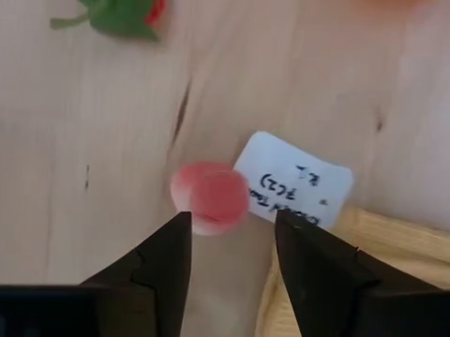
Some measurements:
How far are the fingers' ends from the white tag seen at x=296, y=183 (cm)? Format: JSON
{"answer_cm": 3.1}

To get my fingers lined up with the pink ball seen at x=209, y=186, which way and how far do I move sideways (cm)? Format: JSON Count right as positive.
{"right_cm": -0.7}

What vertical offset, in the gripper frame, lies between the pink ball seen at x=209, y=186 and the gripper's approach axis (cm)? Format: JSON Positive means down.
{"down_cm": -1.7}

